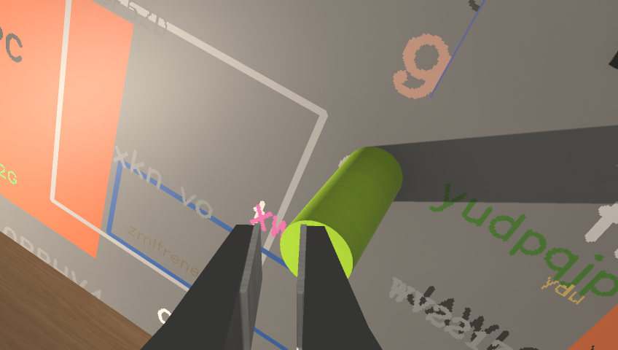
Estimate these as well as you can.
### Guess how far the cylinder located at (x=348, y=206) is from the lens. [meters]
0.190 m

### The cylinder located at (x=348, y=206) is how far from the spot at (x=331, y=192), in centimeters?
1.1 cm

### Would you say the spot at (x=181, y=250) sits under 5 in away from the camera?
no

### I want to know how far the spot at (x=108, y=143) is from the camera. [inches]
12.1 in

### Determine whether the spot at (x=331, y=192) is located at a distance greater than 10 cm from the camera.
yes

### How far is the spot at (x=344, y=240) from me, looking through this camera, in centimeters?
17.6 cm

